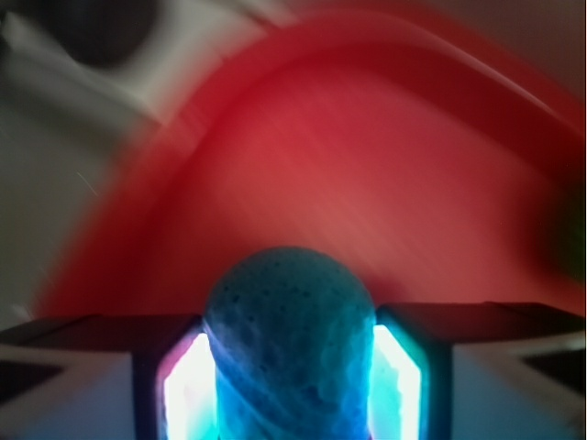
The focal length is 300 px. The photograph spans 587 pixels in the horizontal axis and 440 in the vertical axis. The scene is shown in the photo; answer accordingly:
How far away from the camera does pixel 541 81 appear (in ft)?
0.35

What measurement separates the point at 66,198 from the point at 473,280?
151mm

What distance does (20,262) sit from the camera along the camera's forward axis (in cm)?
10.6

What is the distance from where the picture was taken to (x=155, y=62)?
11.1cm

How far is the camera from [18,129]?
0.360ft

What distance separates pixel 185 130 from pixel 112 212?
40 mm

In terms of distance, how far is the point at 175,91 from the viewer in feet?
0.36

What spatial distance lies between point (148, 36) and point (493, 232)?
0.15 metres

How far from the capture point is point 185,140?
0.11m

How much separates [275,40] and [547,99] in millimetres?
109

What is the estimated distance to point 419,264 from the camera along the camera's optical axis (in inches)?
4.16

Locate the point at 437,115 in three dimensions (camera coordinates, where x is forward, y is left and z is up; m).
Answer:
(0.108, -0.058, 0.040)

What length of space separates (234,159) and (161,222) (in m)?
0.03

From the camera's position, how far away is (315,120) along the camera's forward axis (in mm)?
109

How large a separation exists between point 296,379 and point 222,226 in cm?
5.7

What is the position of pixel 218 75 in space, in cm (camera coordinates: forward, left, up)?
(11.1, 2.2, 5.5)

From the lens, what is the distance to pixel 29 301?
0.344ft

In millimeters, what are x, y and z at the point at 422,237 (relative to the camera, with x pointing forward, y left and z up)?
(106, -51, -5)
